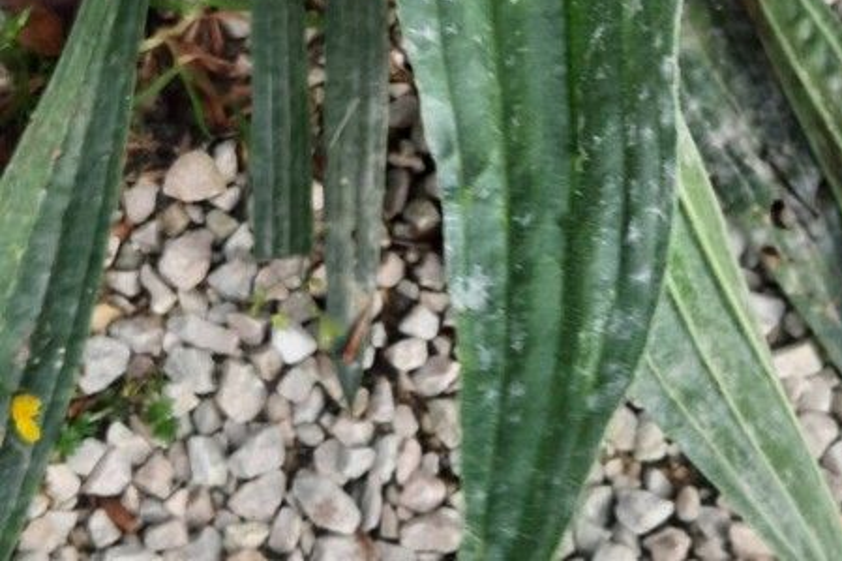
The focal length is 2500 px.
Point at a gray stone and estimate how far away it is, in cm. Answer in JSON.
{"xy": [325, 503], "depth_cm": 58.6}
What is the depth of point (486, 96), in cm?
42.5
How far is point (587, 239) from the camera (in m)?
0.42
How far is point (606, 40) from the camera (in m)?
0.43
